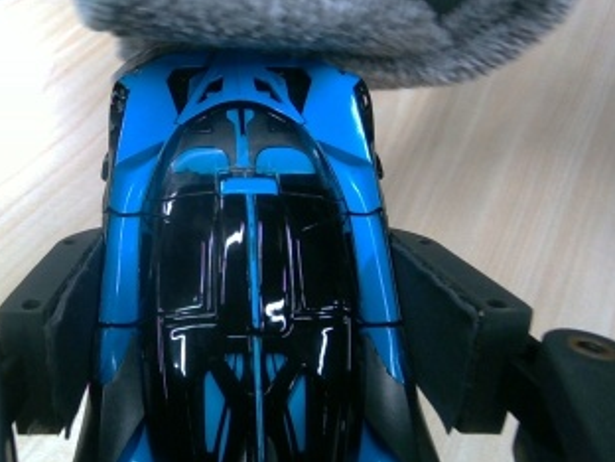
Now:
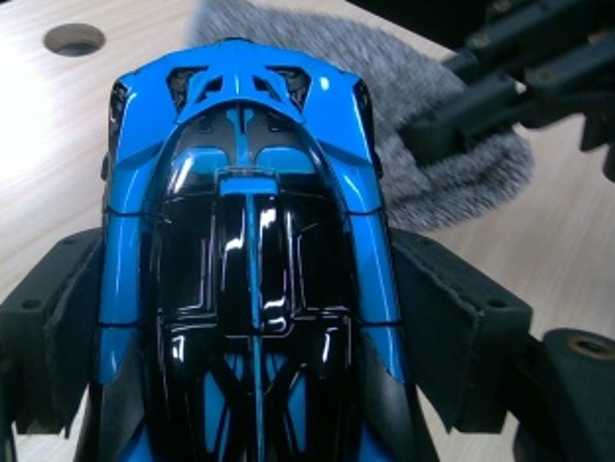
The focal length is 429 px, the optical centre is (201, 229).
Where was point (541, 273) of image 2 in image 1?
[552, 164]
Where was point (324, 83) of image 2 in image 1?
moved
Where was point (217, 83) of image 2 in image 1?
moved
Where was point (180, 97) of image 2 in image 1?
moved
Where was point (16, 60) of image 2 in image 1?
out of view
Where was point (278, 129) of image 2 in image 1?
moved
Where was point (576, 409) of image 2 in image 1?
on the gripper
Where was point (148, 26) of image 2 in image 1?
out of view
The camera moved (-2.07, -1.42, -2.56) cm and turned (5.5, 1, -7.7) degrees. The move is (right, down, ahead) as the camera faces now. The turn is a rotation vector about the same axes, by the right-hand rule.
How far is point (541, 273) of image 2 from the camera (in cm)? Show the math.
Same point in image 1: (552, 164)
Lens distortion: small
With the camera's turn undone = (552, 164) rotated by (-5.5, -1, 7.7) degrees = (541, 252)
Parallax in y = 252 - 273 = -21 px
Pixels from centre = 252 - 229 = 23 px
Depth = (focal length * move down - pixels from centre * move ahead) / parallax = (429 * (-1.42) - 23 * (-2.56)) / (-21) = (-609.18 - (-58.88)) / (-21) = -550.3 / (-21) = 26.2 cm
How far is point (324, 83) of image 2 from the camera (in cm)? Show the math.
Same point in image 1: it moved, so can't triangulate
Depth ≈ 9.8 cm
